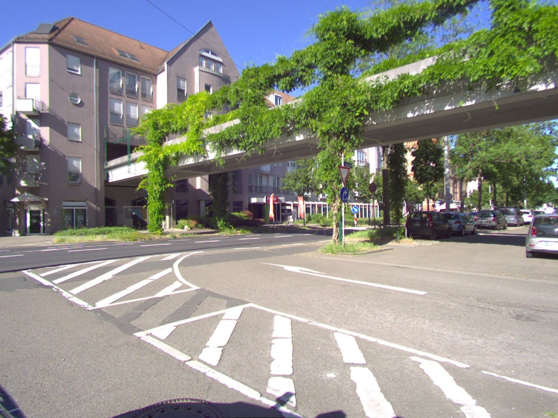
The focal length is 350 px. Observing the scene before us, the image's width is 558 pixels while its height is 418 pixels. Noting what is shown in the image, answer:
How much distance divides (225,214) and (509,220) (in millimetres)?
27340

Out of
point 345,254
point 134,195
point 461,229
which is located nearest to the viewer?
point 345,254

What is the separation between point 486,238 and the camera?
2127 centimetres

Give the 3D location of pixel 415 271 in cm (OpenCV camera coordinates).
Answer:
(351, 158, 917)

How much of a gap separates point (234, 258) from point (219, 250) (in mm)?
2693

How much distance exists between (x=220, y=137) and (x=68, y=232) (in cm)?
1832

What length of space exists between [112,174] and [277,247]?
69.1 ft

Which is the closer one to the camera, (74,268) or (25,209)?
(74,268)

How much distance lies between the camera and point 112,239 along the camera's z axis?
21.4m

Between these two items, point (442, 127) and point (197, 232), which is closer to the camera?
point (442, 127)

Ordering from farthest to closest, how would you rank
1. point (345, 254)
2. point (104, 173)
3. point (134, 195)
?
point (134, 195)
point (104, 173)
point (345, 254)

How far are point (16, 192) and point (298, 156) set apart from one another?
22946 millimetres

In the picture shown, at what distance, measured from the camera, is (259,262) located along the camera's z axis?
10.7 meters

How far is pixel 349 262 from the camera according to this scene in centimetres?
1106

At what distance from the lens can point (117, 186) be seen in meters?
33.0

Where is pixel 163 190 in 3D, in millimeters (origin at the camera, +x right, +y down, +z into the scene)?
(-7760, -1229, 22989)

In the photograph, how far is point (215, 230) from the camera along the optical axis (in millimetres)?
32170

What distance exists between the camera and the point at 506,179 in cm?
3923

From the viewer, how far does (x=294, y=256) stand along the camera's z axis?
1267 centimetres

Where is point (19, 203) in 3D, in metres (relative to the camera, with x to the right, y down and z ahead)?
(-20.59, -0.42, 26.59)

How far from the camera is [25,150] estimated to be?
25.8m

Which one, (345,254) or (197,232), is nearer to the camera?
(345,254)

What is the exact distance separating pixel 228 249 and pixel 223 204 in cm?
1293
